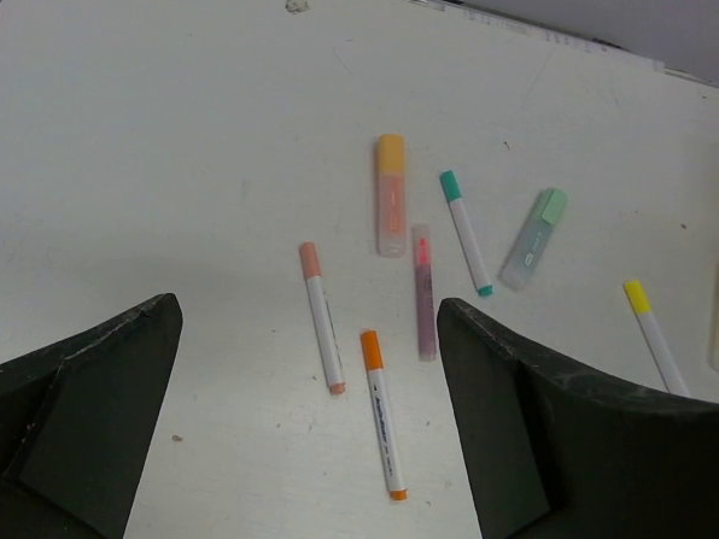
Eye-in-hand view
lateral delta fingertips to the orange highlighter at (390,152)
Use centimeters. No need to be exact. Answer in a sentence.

The lateral move that lines the hand up with the orange highlighter at (390,152) is 6 cm to the right.

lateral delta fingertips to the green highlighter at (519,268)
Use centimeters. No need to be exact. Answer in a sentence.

The lateral move that lines the hand up with the green highlighter at (519,268) is 18 cm to the right.

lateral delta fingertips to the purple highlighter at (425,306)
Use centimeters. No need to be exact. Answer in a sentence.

The lateral move that lines the hand up with the purple highlighter at (425,306) is 9 cm to the right.

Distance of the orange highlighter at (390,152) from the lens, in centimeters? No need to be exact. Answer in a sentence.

Along the camera's viewing axis, the orange highlighter at (390,152) is 43 cm out.

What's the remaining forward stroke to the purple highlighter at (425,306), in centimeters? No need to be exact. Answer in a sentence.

Only counting the approach direction, the purple highlighter at (425,306) is forward of the fingertip plane by 13 cm.

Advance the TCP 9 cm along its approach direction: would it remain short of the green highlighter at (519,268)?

Yes.

